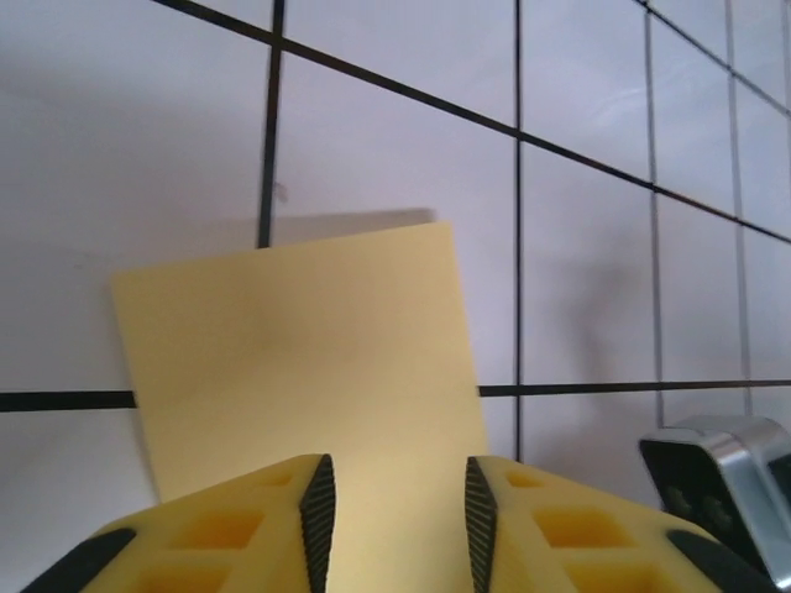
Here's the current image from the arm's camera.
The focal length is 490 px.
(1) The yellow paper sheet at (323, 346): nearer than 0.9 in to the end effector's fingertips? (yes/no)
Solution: No.
